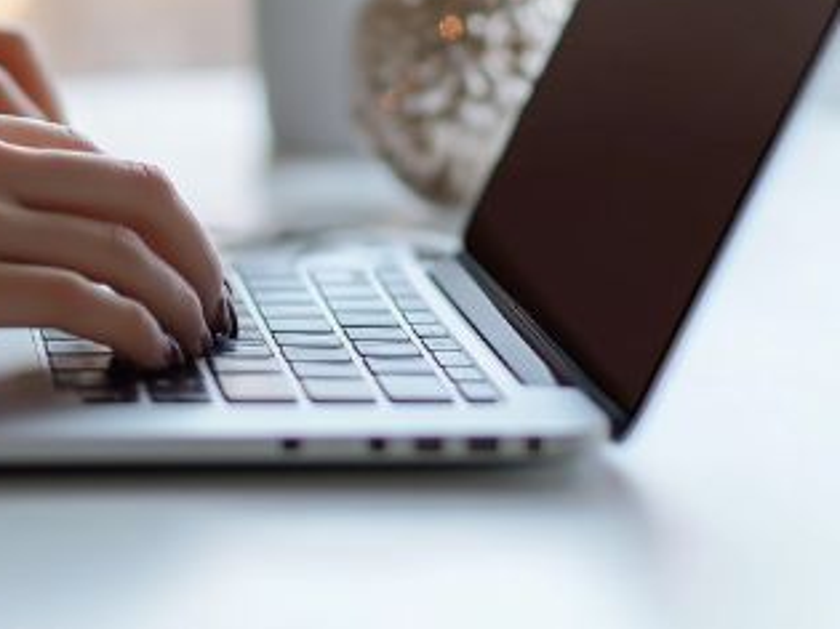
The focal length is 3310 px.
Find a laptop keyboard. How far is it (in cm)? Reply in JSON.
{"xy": [297, 347], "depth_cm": 89.9}
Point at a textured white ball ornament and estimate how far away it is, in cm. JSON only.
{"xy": [454, 59], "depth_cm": 117.5}
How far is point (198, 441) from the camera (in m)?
0.819
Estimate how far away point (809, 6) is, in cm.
86.3
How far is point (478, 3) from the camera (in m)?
1.182
